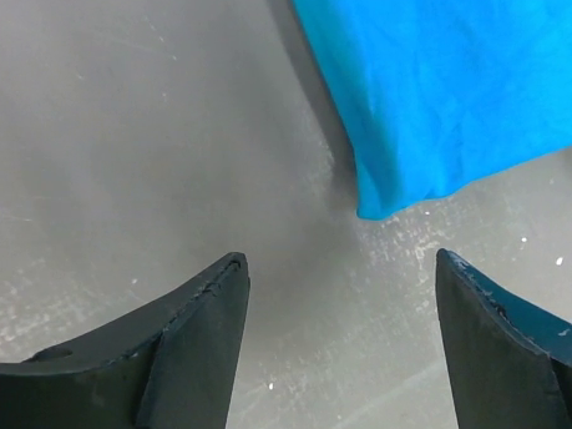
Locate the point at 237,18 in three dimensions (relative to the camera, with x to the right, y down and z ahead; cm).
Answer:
(-1.6, -6.6, 16.4)

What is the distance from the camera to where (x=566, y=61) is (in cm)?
14.9

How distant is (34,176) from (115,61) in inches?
1.73

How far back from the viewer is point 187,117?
0.542 ft

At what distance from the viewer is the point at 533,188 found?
0.626ft

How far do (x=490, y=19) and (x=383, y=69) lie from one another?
0.037m

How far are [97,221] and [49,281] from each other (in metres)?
0.024

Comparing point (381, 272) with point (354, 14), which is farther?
point (381, 272)

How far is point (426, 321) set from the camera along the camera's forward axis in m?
0.189

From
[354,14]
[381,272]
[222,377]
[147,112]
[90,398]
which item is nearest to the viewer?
[90,398]

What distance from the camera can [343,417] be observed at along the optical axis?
18.8 centimetres

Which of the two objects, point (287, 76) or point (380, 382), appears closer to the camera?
point (287, 76)

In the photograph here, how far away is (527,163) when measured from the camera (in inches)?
7.44

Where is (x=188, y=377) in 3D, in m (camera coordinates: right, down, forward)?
(-0.019, 0.031, 0.097)

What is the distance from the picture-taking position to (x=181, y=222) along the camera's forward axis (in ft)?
0.554

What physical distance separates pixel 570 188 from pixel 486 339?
13.4 cm

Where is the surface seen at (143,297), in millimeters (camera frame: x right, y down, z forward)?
(-47, 28, 170)

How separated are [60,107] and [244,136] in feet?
0.189

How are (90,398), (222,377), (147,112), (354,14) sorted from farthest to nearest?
(147,112) > (354,14) > (222,377) > (90,398)

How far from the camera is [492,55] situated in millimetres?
146

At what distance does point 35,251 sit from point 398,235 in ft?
0.406

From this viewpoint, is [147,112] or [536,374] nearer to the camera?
[536,374]

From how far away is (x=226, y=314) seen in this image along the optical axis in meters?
0.125
